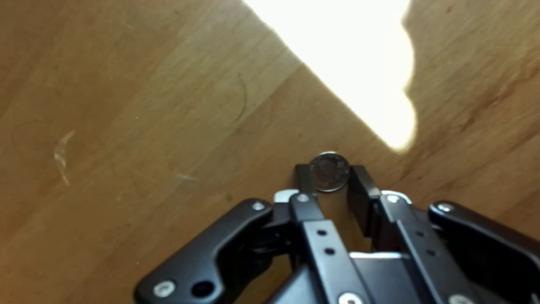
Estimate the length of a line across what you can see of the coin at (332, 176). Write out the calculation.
Physical size ≈ 2.4 cm
Endpoints: (326, 151), (336, 191)
Apparent size = sqrt((336 - 326)^2 + (191 - 151)^2) = 41 px
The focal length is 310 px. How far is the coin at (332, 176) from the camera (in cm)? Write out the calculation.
Depth = focal length * physical size / apparent size = 310 * 2.4 / 41 = 18.1 cm
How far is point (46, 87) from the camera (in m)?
0.153
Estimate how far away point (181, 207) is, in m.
0.179
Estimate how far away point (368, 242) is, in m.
0.130
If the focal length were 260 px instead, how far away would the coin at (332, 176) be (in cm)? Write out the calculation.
Depth = focal length * physical size / apparent size = 260 * 2.4 / 41 = 15.2 cm
